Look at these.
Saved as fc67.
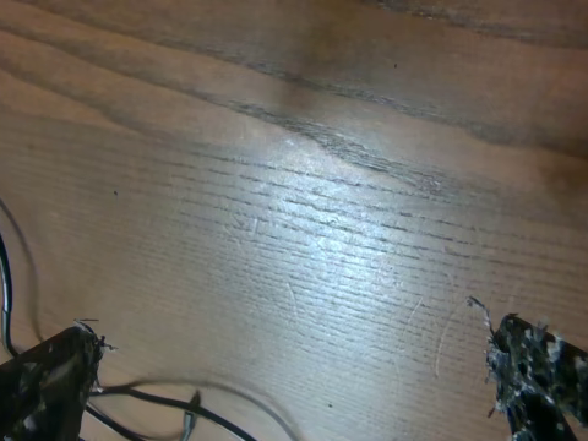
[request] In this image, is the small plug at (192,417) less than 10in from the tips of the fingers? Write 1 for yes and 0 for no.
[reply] 1
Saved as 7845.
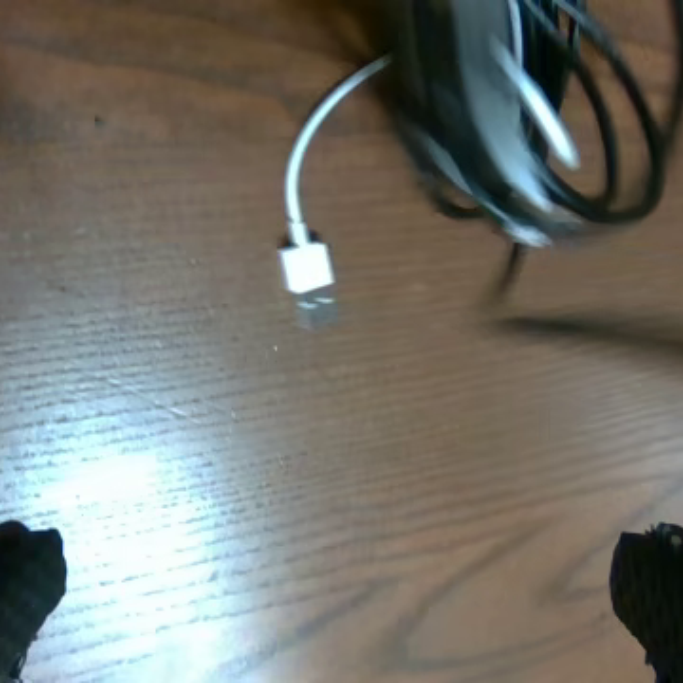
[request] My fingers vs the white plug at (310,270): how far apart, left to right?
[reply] 0.4in left
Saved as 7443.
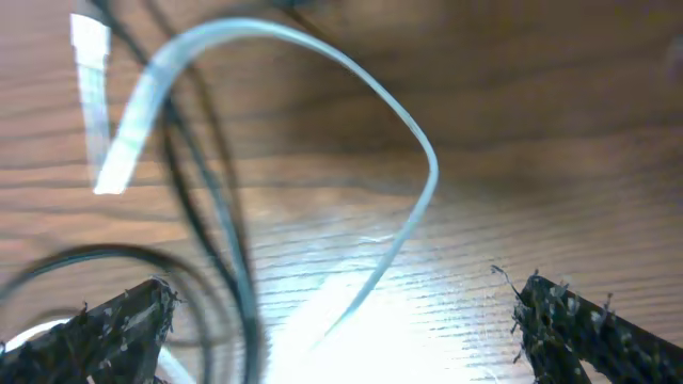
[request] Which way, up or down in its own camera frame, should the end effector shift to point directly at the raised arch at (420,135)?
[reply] up
